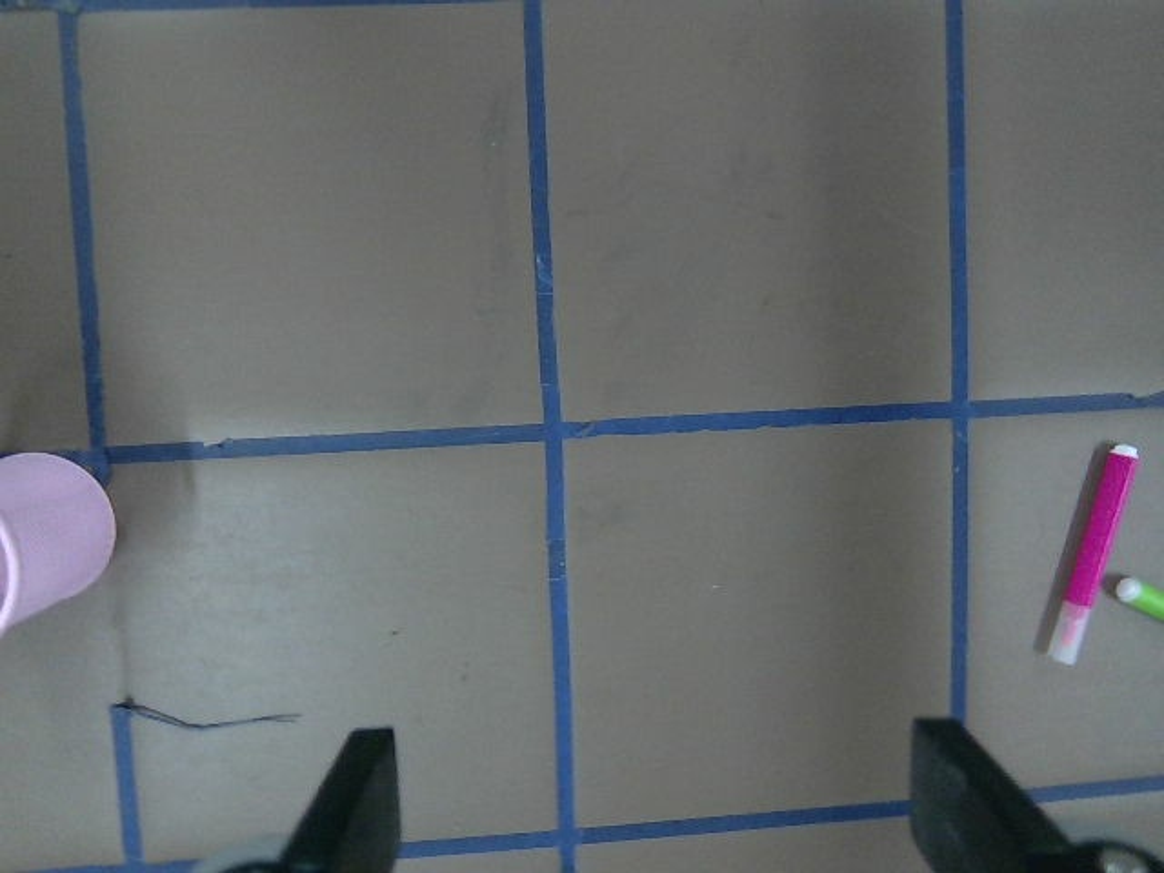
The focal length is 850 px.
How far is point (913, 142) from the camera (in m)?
0.46
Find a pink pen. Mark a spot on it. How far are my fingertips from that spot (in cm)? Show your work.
Where the fingertips would meet: pixel (648, 743), depth ~ 16.0 cm
Pink pen: pixel (1121, 462), depth ~ 47.8 cm
Forward = object depth - fingertip depth = 47.8 - 16.0 = 31.8 cm
Right of the fingertips ~ 29.3 cm
Down from the fingertips ~ -4.4 cm
Distance = sqrt(forward**2 + right**2 + down**2) = sqrt(31.8**2 + 29.3**2 + (-4.4)**2) = 43.5 cm
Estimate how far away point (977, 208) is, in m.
0.47
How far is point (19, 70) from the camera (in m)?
0.42
